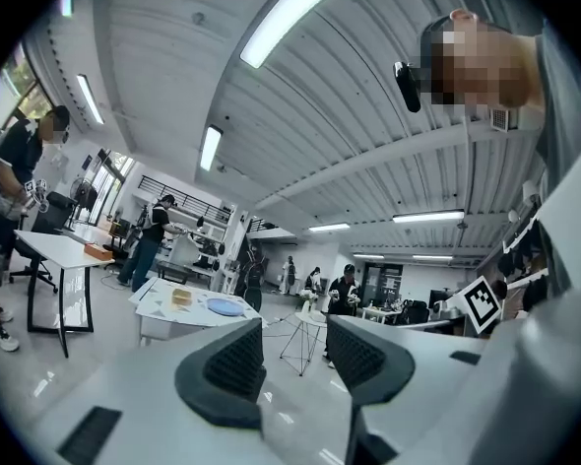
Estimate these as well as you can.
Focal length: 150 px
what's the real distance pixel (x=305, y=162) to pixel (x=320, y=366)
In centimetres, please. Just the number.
309.8
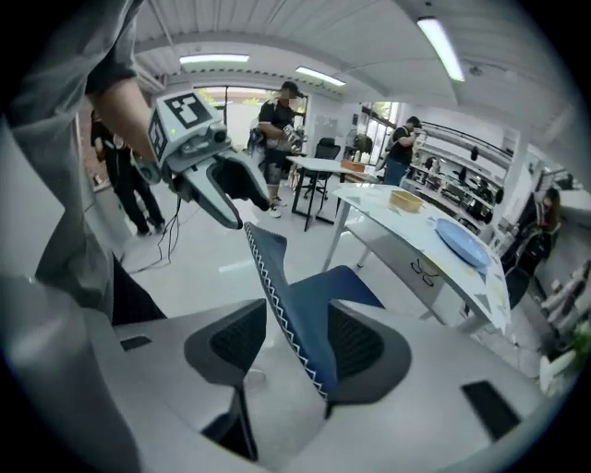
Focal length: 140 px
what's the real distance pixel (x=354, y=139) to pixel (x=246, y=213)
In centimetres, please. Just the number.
527.5
